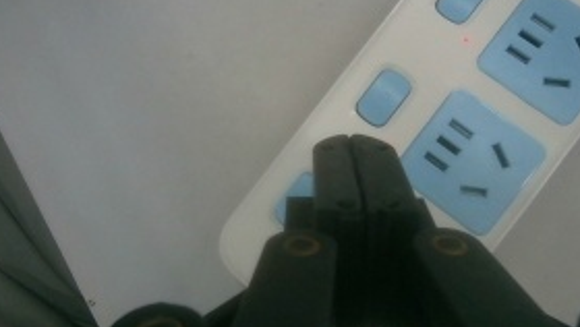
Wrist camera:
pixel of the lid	No lid in this image
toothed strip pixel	No toothed strip in this image
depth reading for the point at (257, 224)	14.6 cm
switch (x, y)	(384, 96)
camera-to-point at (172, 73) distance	18.5 cm
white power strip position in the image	(494, 110)
